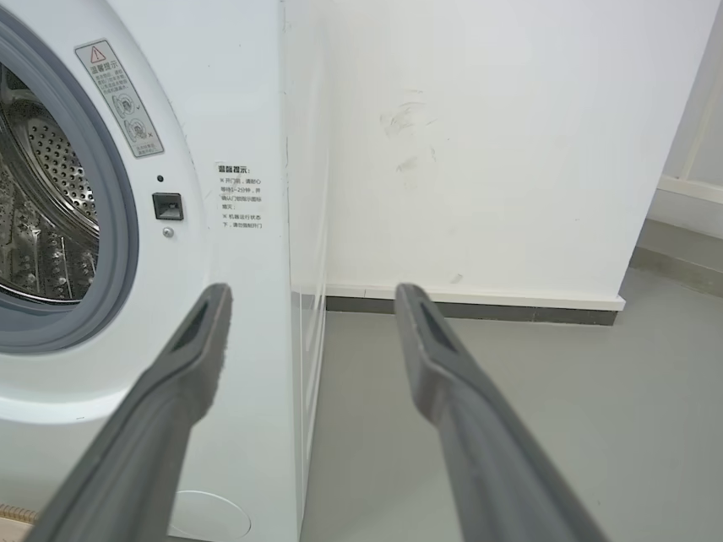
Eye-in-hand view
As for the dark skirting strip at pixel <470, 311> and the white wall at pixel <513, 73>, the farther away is the dark skirting strip.
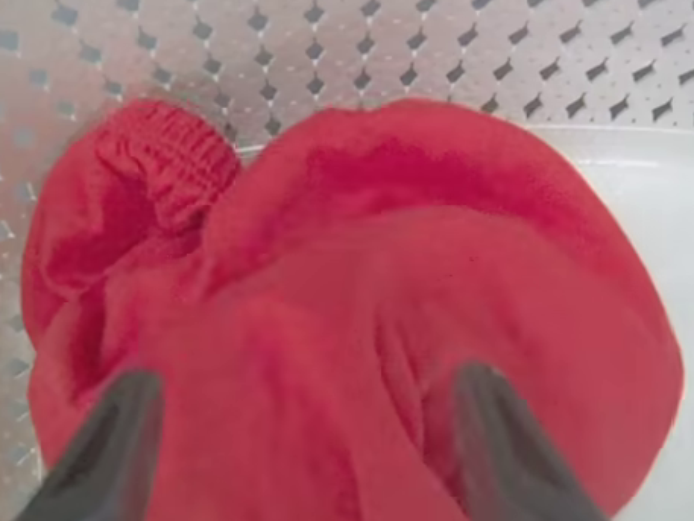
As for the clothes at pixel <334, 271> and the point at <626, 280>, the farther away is the point at <626, 280>.
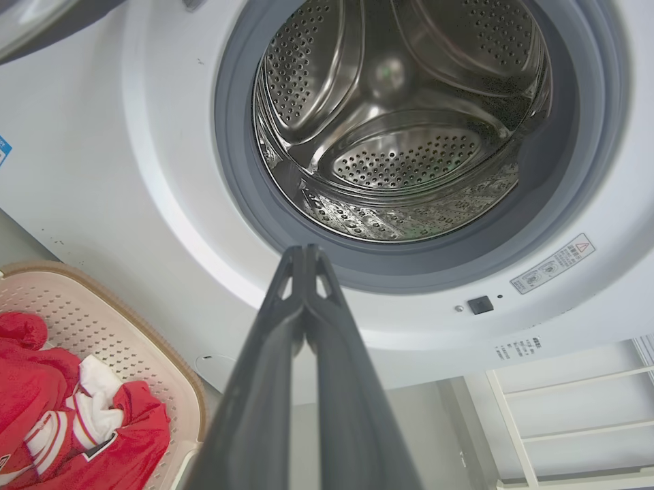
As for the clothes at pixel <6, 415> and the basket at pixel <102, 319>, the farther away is the basket.
